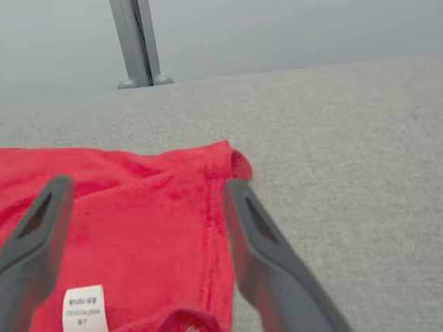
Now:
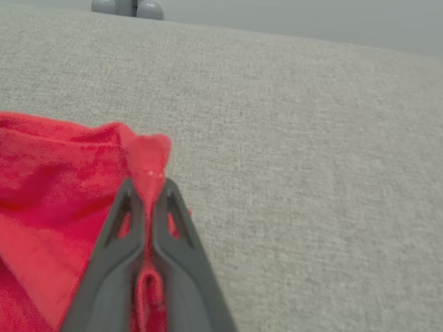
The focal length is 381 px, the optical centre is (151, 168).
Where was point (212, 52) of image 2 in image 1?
[214, 93]
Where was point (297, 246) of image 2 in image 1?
[283, 176]
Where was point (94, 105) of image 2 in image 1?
[148, 136]
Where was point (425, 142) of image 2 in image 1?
[360, 111]
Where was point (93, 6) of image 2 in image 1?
[120, 87]
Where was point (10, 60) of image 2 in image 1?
[89, 124]
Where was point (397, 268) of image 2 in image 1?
[344, 175]
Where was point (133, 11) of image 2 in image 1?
[151, 84]
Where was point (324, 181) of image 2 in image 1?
[295, 143]
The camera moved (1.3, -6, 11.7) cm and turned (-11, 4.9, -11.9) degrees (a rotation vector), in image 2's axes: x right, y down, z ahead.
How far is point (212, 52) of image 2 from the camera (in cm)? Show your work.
In image 1: (214, 93)
Lens distortion: small
Corrected for the turn = (214, 93) rotated by (11, -4.9, 11.9) degrees = (206, 27)
Disparity in y = 27 - 52 = -25 px
Pixels from centre = 27 - 168 = -141 px
Depth = (focal length * move down - pixels from centre * move ahead) / disparity = (381 * (-6) - (-141) * 11.7) / (-25) = (-2286 - (-1649.7)) / (-25) = -636.3 / (-25) = 25.5 cm
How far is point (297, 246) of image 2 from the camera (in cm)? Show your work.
In image 1: (283, 176)
Lens distortion: small
Corrected for the turn = (283, 176) rotated by (11, -4.9, 11.9) degrees = (252, 127)
Disparity in y = 127 - 246 = -119 px
Pixels from centre = 127 - 168 = -41 px
Depth = (focal length * move down - pixels from centre * move ahead) / disparity = (381 * (-6) - (-41) * 11.7) / (-119) = (-2286 - (-479.7)) / (-119) = -1806.3 / (-119) = 15.2 cm
